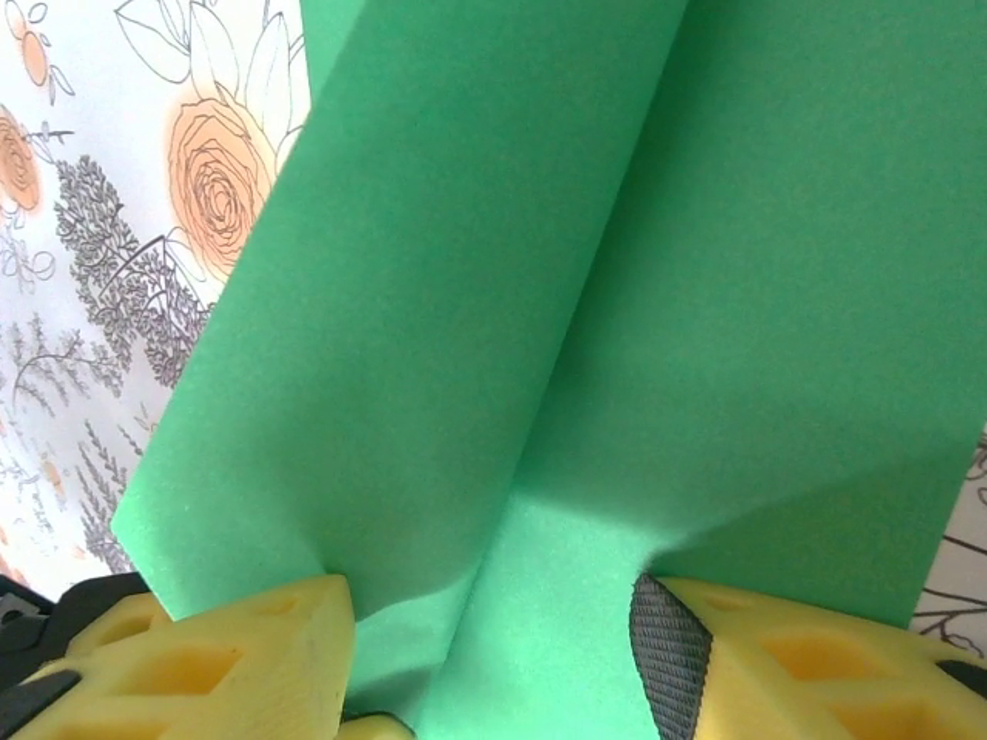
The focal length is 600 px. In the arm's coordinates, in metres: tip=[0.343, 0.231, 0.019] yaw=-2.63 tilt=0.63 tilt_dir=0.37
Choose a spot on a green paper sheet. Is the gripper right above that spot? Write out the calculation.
Green paper sheet: pixel (759, 415)
Going straight down, the gripper lands at: (537, 566)
Gap right in the image ≈ 0.031 m
Gap up in the image ≈ 0.035 m
Image right, in the arm's axes = (cos(yaw), sin(yaw)) = (cos(-2.63), sin(-2.63)) = (-0.872, -0.490)
Image up, in the arm's axes = (-sin(yaw), cos(yaw)) = (0.490, -0.872)
Move = gap right × image right + gap up × image up = 0.031 × (-0.872, -0.490) + 0.035 × (0.490, -0.872) = (-0.010, -0.046) m
Target = tip + move = (0.343, 0.231) + (-0.010, -0.046) = (0.333, 0.185) m
Distance to move = √((-0.010)² + (-0.046)²) = 0.047 m
Lined up (within 0.02 m)? 0.047 ≥ 0.02, so no
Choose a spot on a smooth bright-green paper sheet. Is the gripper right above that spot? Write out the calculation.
Smooth bright-green paper sheet: pixel (344, 430)
Going straight down, the gripper lands at: (537, 566)
Gap right in the image ≈ -0.013 m
Gap up in the image ≈ 0.032 m
Image right, in the arm's axes = (cos(yaw), sin(yaw)) = (cos(-2.63), sin(-2.63)) = (-0.872, -0.490)
Image up, in the arm's axes = (-sin(yaw), cos(yaw)) = (0.490, -0.872)
Move = gap right × image right + gap up × image up = -0.013 × (-0.872, -0.490) + 0.032 × (0.490, -0.872) = (0.027, -0.022) m
Target = tip + move = (0.343, 0.231) + (0.027, -0.022) = (0.370, 0.209) m
Distance to move = √(0.027² + (-0.022)²) = 0.035 m
Lined up (within 0.02 m)? 0.035 ≥ 0.02, so no
